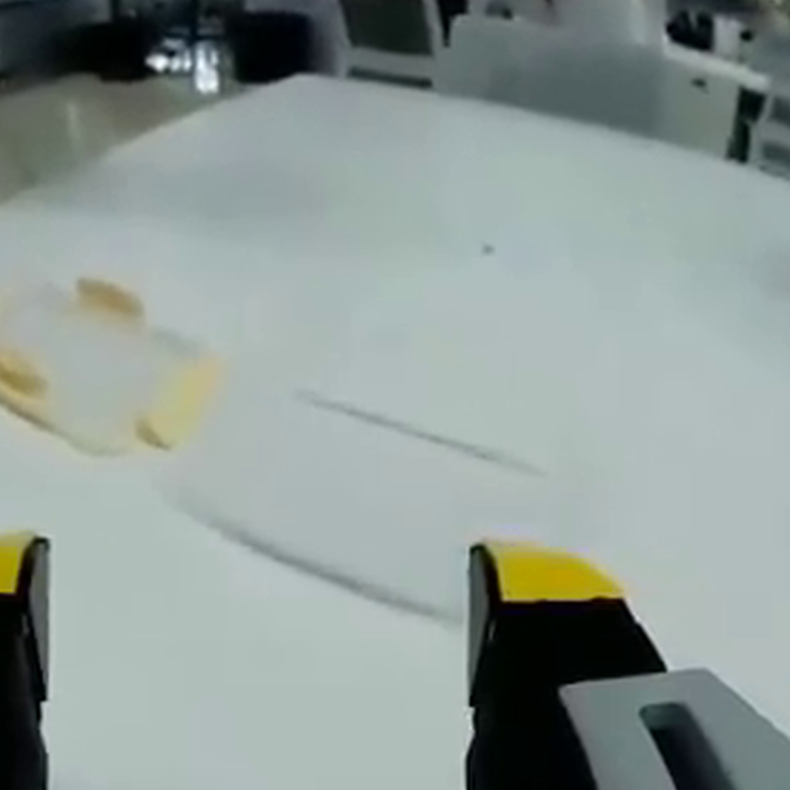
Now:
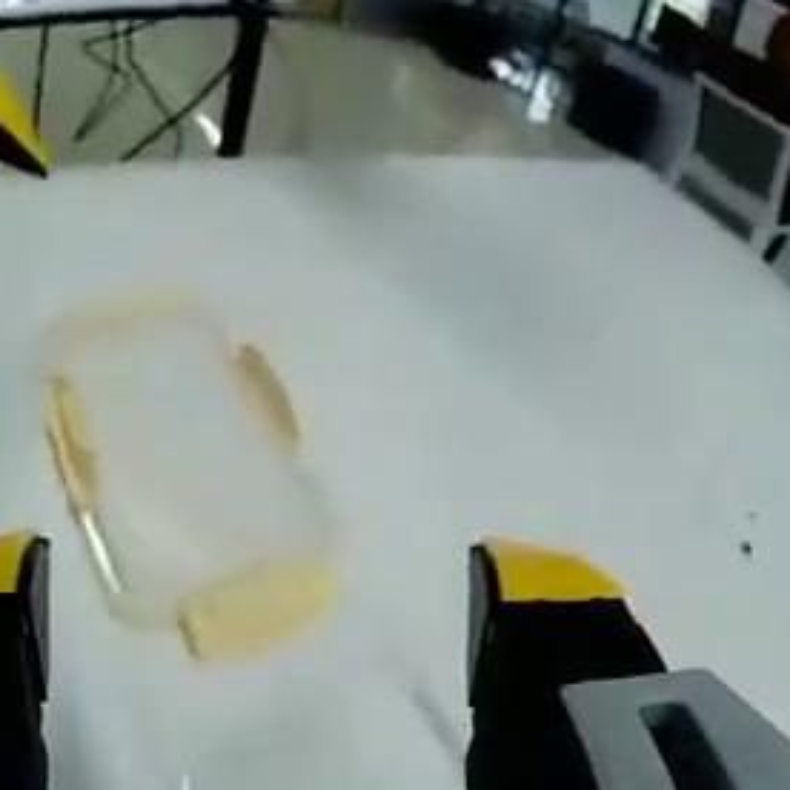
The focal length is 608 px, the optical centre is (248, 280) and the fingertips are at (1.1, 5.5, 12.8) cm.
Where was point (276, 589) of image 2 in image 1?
[182, 384]
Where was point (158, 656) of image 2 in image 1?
[133, 460]
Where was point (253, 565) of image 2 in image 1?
[161, 383]
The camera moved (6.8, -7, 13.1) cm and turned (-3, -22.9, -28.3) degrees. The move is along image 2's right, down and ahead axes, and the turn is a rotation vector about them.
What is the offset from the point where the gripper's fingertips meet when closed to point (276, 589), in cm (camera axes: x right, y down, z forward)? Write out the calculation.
Same point in image 1: (182, 384)
Lens distortion: too large to triangulate
Depth by eye ≈ 22.8 cm
Right of the camera ≈ 1.2 cm
Down from the camera ≈ 12.8 cm
From the fingertips = (right, down, depth) − fingertips = (1.2, 12.8, 22.8) − (1.1, 5.5, 12.8) = (0.1, 7.3, 10.0) cm
Between the fingers? no
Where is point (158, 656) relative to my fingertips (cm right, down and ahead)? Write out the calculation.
Same point in image 1: (133, 460)
Lens distortion: too large to triangulate
Depth by eye ≈ 19.6 cm
Right of the camera ≈ -3.4 cm
Down from the camera ≈ 14.2 cm
From the fingertips = (right, down, depth) − fingertips = (-3.4, 14.2, 19.6) − (1.1, 5.5, 12.8) = (-4.5, 8.7, 6.8) cm
Between the fingers? no
